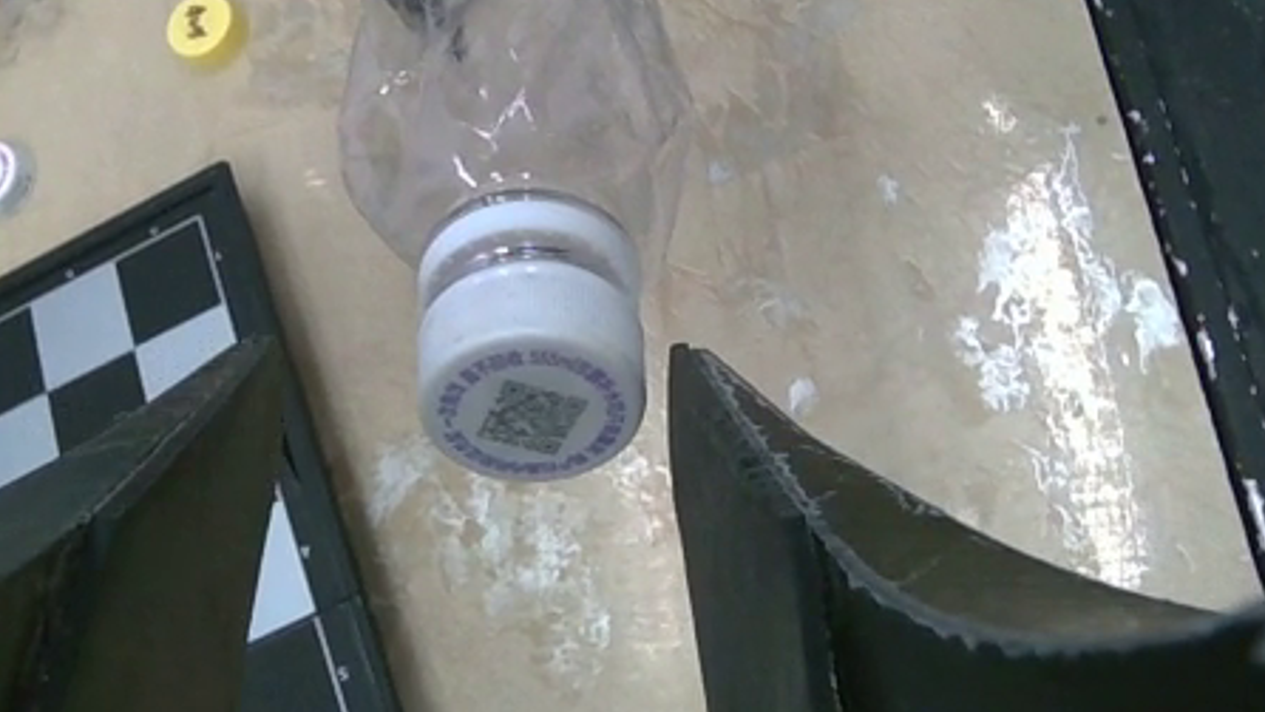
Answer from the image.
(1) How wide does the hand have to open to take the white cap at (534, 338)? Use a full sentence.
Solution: The white cap at (534, 338) has a width of 2.8cm.
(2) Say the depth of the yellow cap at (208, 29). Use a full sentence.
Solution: The depth of the yellow cap at (208, 29) is 43.0cm.
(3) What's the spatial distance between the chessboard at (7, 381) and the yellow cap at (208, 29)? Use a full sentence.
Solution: Taking depth into account, the chessboard at (7, 381) and the yellow cap at (208, 29) are 14.9cm apart.
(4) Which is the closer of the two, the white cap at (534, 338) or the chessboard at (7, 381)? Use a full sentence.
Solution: The white cap at (534, 338) and the chessboard at (7, 381) differ in depth, and the closer of them is the white cap.
